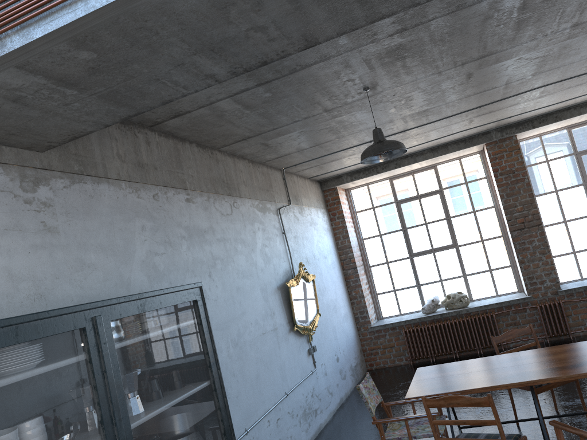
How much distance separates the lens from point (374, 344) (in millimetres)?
10026

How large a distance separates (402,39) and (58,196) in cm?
301

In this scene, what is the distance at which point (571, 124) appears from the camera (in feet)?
31.1

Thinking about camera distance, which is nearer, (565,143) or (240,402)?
(240,402)

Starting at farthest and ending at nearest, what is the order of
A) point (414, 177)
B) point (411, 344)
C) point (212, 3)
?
point (414, 177) → point (411, 344) → point (212, 3)

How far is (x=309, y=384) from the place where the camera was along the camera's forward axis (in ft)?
23.3

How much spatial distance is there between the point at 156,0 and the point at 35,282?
2.04 m

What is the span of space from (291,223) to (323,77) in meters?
3.67

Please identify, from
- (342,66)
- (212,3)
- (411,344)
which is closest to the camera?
(212,3)

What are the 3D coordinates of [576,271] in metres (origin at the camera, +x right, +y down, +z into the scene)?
(5.32, 0.96, 9.55)

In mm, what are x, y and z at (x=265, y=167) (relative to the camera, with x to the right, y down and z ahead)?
(-420, -801, 7681)

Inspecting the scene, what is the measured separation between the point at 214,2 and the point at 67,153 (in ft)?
6.98

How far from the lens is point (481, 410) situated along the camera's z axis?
6.33 metres

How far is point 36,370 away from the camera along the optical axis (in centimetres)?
243

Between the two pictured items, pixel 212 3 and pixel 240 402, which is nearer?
pixel 212 3

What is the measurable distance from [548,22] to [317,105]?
7.65ft

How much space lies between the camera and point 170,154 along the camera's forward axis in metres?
5.19

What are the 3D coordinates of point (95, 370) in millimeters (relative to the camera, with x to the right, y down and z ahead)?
(-1066, 813, 2736)

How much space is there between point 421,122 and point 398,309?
4.65m

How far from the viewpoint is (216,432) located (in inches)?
145

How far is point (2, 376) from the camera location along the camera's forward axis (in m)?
2.26

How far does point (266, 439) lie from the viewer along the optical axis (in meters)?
5.54

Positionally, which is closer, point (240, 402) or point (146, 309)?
point (146, 309)
